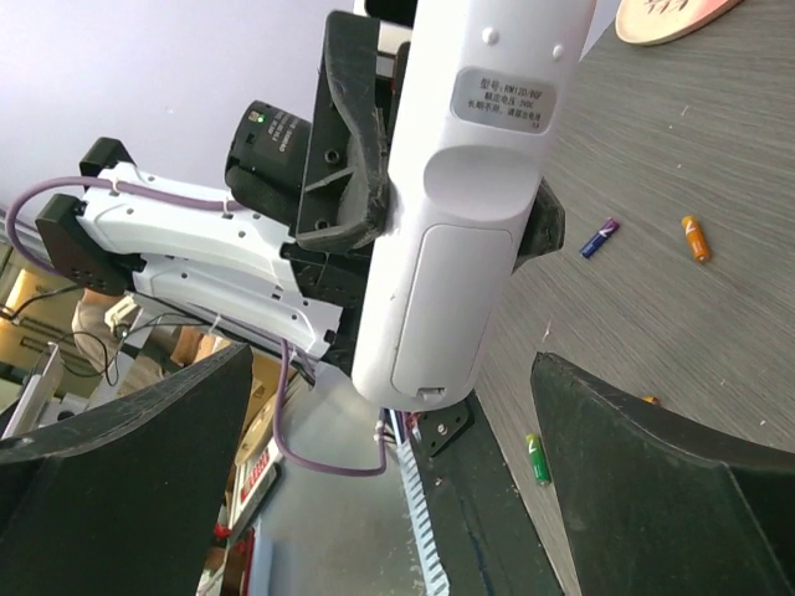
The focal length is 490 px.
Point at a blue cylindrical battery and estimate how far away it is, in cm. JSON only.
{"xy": [611, 224], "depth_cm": 44.8}
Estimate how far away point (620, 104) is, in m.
0.530
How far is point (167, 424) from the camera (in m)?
0.095
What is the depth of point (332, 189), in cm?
19.6
